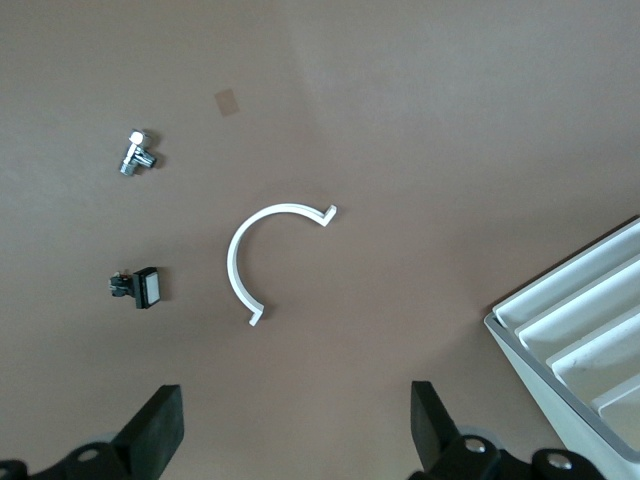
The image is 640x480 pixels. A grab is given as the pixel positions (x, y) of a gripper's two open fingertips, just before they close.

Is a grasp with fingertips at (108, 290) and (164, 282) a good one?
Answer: Yes

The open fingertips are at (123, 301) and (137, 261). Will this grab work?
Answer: Yes

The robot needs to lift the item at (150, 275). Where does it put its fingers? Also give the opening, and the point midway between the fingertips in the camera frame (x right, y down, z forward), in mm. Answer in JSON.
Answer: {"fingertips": [[137, 256], [140, 312]], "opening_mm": 81, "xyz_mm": [-253, 56, 531]}

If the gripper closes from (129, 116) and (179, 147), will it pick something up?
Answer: No

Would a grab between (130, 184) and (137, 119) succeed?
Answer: Yes

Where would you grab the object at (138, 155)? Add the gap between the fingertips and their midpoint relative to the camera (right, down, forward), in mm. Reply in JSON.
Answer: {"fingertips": [[123, 148], [164, 164]], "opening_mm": 55, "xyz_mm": [-232, -114, 498]}

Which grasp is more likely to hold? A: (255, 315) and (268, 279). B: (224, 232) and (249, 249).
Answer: B

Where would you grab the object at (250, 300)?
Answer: [[232, 224], [250, 236]]

